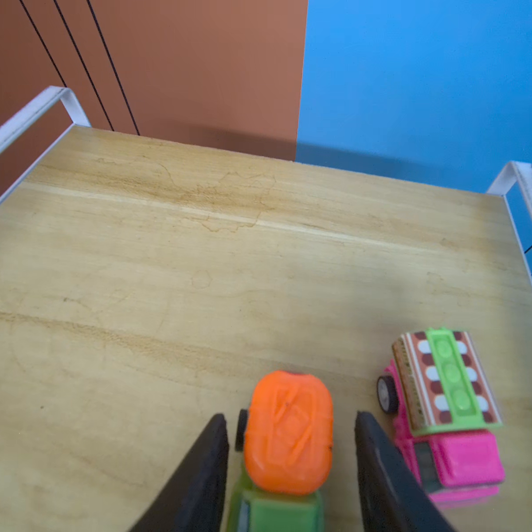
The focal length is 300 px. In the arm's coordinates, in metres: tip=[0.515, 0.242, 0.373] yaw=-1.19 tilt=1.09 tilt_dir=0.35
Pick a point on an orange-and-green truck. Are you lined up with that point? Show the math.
Orange-and-green truck: at (287, 432)
Where the gripper would land if it went straight down: (294, 430)
Error right in the image ≈ -0.002 m
Error up in the image ≈ -0.003 m
Image right, in the arm's axes = (cos(yaw), sin(yaw)) = (cos(-1.19), sin(-1.19)) = (0.372, -0.928)
Image up, in the arm's axes = (-sin(yaw), cos(yaw)) = (0.928, 0.372)
Move = error right × image right + error up × image up = -0.002 × (0.372, -0.928) + (-0.003) × (0.928, 0.372) = (-0.004, 0.001) m
Goal = tip + move = (0.515, 0.242) + (-0.004, 0.001) = (0.511, 0.243) m
Length of the move = √((-0.004)² + 0.001²) = 0.004 m
Lined up (within 0.02 m)? 0.004 < 0.02, so yes
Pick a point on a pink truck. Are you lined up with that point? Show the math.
Pink truck: at (447, 413)
Where the gripper would land if it went straight down: (294, 430)
Error right in the image ≈ 0.046 m
Error up in the image ≈ 0.003 m
Image right, in the arm's axes = (cos(yaw), sin(yaw)) = (cos(-1.19), sin(-1.19)) = (0.372, -0.928)
Image up, in the arm's axes = (-sin(yaw), cos(yaw)) = (0.928, 0.372)
Move = error right × image right + error up × image up = 0.046 × (0.372, -0.928) + 0.003 × (0.928, 0.372) = (0.020, -0.042) m
Goal = tip + move = (0.515, 0.242) + (0.020, -0.042) = (0.535, 0.200) m
Length of the move = √(0.020² + (-0.042)²) = 0.047 m
Lined up (within 0.02 m)? 0.047 ≥ 0.02, so no
